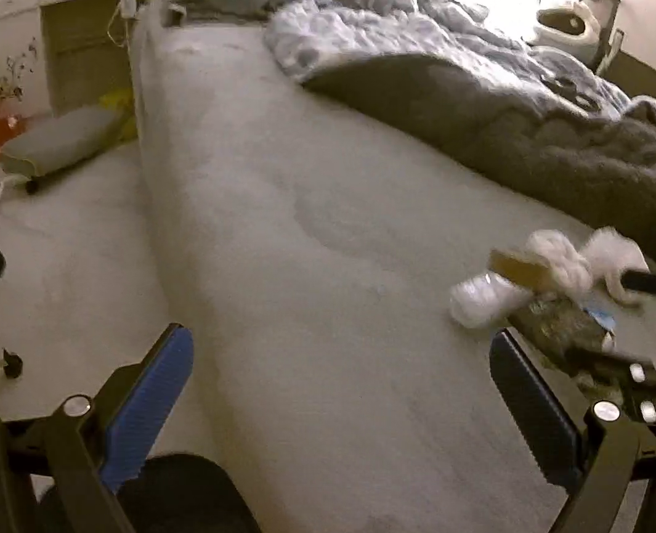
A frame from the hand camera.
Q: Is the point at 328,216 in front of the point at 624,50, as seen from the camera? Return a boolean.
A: true
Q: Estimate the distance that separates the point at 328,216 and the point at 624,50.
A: about 217.1 centimeters
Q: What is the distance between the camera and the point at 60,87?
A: about 114.6 centimeters
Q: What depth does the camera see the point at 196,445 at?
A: about 54.0 centimeters
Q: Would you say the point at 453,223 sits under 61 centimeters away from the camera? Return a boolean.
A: true
